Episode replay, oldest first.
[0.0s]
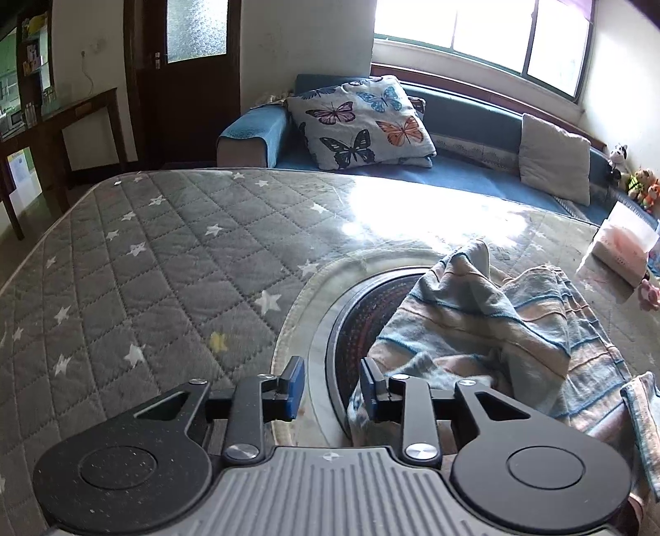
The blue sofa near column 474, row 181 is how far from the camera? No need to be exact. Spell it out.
one hundred thirty-seven centimetres
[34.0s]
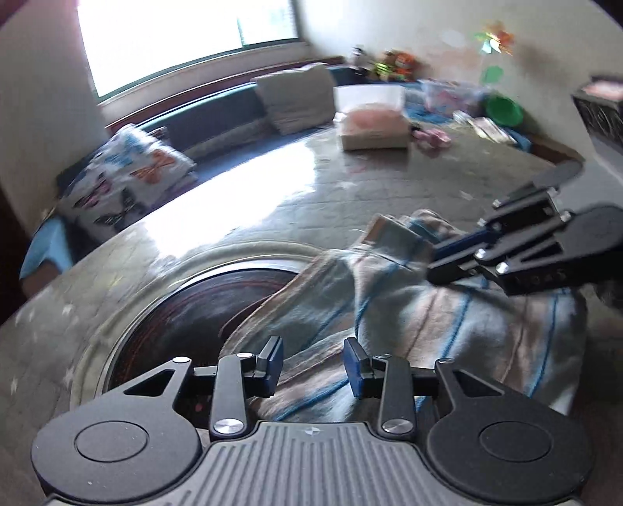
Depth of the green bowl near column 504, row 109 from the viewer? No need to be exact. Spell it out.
one hundred twenty-nine centimetres
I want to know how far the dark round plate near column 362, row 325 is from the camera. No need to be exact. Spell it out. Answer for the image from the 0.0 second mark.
twenty-seven centimetres
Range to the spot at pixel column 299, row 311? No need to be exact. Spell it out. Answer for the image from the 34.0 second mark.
nineteen centimetres
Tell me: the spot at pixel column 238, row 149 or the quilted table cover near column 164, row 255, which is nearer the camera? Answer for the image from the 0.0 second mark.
the quilted table cover near column 164, row 255
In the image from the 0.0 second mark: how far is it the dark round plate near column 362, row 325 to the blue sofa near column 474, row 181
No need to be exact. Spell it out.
one hundred forty-two centimetres
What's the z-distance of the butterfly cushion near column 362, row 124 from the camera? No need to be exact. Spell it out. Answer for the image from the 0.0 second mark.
one hundred twenty-four centimetres
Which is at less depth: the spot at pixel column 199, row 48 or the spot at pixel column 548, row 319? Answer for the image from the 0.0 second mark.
the spot at pixel column 548, row 319
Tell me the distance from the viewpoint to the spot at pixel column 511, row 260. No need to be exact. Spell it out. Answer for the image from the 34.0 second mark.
thirteen centimetres
